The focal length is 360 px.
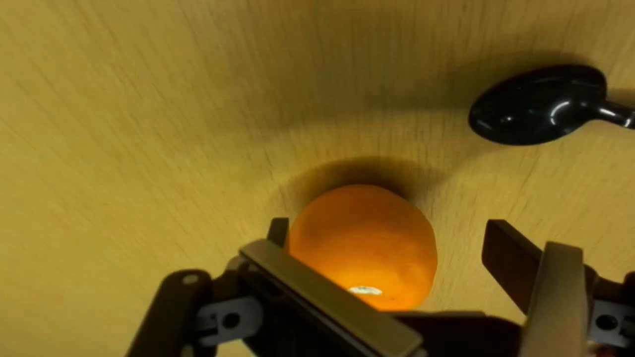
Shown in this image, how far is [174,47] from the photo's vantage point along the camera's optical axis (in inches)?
5.27

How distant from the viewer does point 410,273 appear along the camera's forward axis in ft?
0.517

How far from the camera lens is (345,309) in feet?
0.279

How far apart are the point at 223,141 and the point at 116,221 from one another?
106 millimetres

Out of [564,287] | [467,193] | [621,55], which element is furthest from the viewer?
[467,193]

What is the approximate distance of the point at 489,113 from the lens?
139mm

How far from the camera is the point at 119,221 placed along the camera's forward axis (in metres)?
0.223

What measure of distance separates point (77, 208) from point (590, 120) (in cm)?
26.0

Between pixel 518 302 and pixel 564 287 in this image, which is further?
pixel 518 302

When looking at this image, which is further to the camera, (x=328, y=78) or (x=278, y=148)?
(x=278, y=148)

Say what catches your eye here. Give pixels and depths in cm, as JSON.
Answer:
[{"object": "black spoon", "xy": [538, 106], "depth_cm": 13.4}, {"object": "large orange fruit", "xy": [364, 238], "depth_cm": 15.5}]

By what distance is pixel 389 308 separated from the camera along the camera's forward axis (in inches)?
6.31

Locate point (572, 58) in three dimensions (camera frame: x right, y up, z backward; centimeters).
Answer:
(9.3, 4.5, -13.3)

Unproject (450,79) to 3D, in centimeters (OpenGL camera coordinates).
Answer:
(5.1, 3.9, -14.1)

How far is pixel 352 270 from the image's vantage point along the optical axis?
15.2cm

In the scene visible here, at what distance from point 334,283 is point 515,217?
161mm

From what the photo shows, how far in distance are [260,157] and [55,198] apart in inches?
4.94

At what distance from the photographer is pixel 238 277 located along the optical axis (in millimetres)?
110
